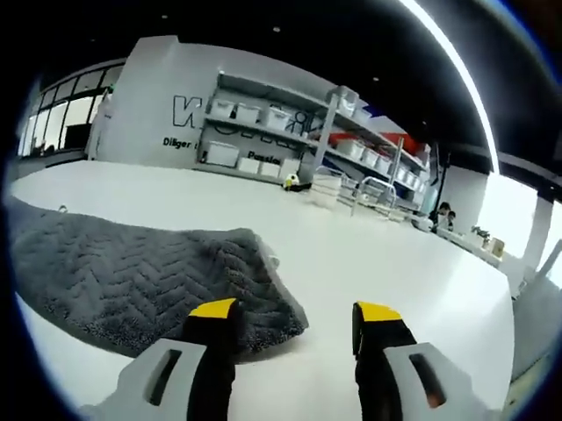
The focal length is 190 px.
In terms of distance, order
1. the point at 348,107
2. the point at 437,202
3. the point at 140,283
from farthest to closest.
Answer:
the point at 348,107, the point at 437,202, the point at 140,283

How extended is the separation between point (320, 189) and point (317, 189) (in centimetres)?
1.2

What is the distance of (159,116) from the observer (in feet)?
5.856

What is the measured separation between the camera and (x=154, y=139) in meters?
1.891

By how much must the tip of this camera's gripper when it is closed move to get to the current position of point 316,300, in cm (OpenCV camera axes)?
(1.3, 2.6, 4.4)

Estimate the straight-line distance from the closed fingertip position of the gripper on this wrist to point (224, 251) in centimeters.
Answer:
8.5

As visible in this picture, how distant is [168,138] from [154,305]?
2.757m

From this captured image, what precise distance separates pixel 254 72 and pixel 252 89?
494 mm

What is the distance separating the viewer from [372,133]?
2.497 meters

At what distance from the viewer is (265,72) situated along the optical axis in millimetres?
2117

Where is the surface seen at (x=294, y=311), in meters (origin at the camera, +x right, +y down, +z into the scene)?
(0.002, 0.066, 0.121)

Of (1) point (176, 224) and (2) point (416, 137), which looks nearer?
(1) point (176, 224)

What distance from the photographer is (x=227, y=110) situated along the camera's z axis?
5.899 feet

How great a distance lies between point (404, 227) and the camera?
832mm

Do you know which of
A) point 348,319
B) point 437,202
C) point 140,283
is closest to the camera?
point 140,283

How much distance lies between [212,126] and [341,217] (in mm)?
2370

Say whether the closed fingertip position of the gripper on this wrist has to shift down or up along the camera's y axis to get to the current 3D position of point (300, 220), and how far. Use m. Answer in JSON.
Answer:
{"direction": "up", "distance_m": 0.052}

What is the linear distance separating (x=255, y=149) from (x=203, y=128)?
0.822 meters

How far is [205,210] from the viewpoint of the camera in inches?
13.35

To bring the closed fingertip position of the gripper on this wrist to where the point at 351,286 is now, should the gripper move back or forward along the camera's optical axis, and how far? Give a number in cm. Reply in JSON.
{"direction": "forward", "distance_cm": 8.4}

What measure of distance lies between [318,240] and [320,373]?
0.853 ft

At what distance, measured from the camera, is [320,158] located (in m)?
2.208

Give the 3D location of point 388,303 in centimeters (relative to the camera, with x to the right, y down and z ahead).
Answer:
(11.6, 10.1, 18.6)

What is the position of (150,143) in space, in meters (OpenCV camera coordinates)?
(-1.990, -1.067, 1.878)

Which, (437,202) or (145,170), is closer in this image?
(145,170)

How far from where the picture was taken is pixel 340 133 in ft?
9.463

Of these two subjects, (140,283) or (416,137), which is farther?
(416,137)
